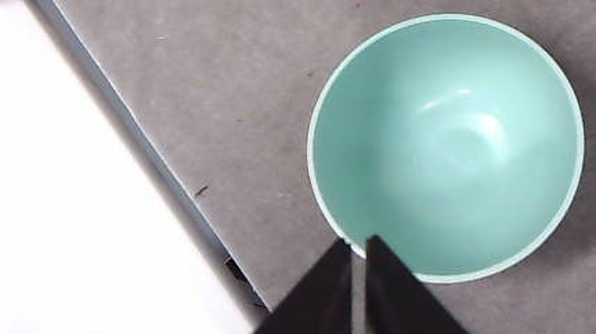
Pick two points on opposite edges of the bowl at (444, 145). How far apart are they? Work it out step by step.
Physical size: about 12.4 cm
Opposite edges: (321, 94), (573, 198)
Apparent size = sqrt((573 - 321)^2 + (198 - 94)^2) = 273 px
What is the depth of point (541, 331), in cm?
28.6
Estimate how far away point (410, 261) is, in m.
0.28
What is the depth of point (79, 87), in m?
0.41
